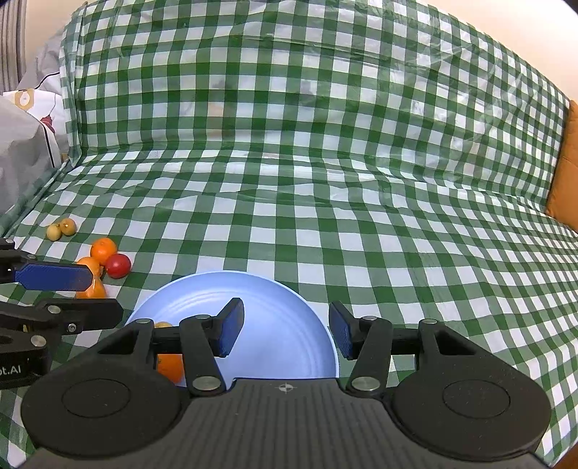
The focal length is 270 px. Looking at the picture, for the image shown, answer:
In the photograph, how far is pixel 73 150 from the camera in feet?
1.416

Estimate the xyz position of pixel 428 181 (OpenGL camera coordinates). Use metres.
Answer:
(0.323, 0.138, -0.543)

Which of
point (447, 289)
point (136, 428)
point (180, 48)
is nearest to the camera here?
point (136, 428)

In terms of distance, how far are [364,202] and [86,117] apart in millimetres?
626

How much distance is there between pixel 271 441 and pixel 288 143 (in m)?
0.554

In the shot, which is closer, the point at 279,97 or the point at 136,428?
the point at 136,428

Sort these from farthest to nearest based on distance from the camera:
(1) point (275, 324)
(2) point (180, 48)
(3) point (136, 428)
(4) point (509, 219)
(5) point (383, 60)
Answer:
1. (4) point (509, 219)
2. (5) point (383, 60)
3. (2) point (180, 48)
4. (1) point (275, 324)
5. (3) point (136, 428)

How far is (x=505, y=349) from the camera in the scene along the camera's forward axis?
24.3 centimetres

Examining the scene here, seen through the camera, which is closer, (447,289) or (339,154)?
(447,289)

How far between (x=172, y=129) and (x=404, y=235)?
488 millimetres

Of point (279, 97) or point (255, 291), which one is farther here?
point (279, 97)

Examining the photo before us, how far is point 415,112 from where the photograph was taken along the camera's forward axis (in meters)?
0.489

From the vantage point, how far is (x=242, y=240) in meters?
0.346

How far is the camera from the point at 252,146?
53.3 cm

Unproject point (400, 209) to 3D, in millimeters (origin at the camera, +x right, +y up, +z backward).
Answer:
(200, 56, -442)

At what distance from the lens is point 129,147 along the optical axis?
0.501m

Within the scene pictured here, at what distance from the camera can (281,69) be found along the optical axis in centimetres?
45.3

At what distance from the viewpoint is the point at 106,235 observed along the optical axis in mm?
327

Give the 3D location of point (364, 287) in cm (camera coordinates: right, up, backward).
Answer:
(9.6, -5.6, -31.8)

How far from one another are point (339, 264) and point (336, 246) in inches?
1.23

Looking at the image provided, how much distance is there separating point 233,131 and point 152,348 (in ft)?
1.685

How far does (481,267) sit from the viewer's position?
1.177 feet

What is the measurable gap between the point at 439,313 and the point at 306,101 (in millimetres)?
445
